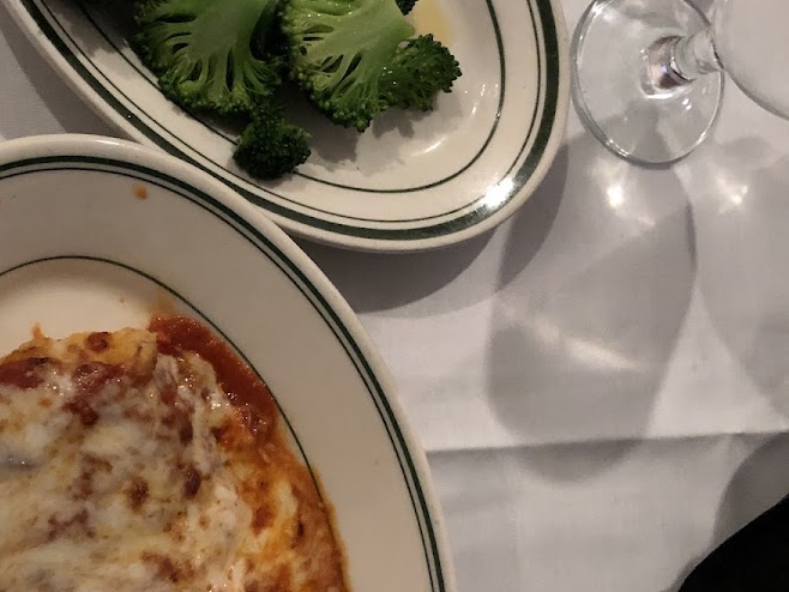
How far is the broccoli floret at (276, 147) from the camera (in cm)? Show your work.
Opposite edges: (252, 111), (303, 164)
Real size ≈ 2.6 cm
Apparent size = √((303 - 252)² + (164 - 111)²) = 74 px
Focal length ≈ 1320 px
Distance = focal length · real size / apparent size = 1320 · 2.6 / 74 = 46.4 cm
